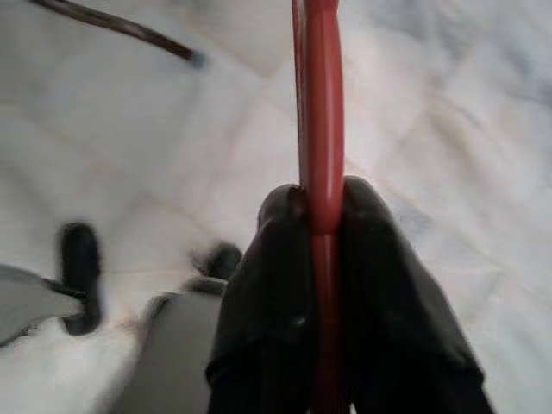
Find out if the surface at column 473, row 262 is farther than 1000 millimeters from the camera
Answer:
no
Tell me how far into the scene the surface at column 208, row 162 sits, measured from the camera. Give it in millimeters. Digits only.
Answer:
583
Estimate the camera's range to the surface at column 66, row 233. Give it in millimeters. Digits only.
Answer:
560
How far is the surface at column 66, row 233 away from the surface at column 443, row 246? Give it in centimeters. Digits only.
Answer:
65.5
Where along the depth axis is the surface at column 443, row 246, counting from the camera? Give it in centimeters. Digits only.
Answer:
64.2
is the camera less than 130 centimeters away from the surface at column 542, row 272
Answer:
yes
